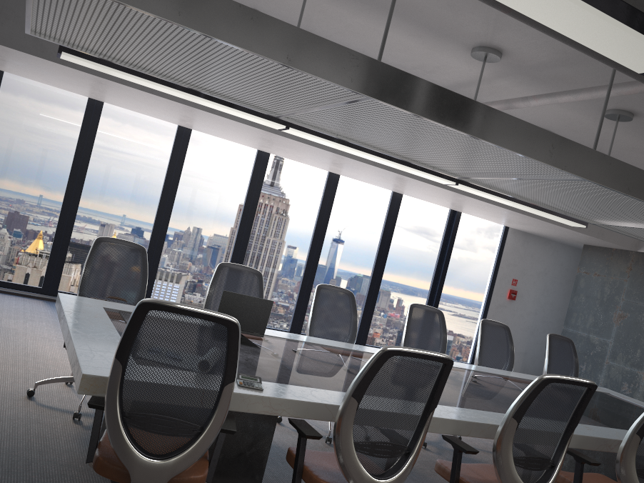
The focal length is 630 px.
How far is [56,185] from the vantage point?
781 cm

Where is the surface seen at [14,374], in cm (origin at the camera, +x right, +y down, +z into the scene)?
(-230, 99, 470)

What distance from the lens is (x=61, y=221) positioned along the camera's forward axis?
25.8 feet

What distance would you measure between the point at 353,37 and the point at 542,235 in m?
6.33

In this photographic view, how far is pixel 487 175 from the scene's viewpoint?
190 inches

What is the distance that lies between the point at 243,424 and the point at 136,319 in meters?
1.48

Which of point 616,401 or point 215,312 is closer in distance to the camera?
point 215,312

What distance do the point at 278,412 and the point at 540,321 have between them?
9.39m

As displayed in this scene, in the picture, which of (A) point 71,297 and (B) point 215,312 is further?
(A) point 71,297

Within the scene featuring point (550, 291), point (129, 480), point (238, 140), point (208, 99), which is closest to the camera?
point (129, 480)

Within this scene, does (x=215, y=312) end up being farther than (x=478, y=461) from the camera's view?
No

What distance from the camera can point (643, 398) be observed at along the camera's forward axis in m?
8.93

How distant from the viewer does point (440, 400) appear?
12.7ft

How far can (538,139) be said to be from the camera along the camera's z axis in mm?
3780

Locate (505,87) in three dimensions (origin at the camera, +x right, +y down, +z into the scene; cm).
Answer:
(173, -145, 600)

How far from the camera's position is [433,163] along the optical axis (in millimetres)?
4901

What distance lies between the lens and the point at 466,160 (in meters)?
4.45

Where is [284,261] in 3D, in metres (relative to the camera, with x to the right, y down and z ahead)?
(-0.55, 0.30, 9.23)

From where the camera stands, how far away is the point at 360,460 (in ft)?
9.40

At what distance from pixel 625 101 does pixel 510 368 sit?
276 cm

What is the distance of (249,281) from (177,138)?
3751 mm

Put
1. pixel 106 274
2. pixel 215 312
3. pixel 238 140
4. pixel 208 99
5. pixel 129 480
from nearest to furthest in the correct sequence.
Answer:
pixel 215 312
pixel 129 480
pixel 106 274
pixel 208 99
pixel 238 140

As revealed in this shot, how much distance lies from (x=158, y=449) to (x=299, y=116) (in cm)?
255
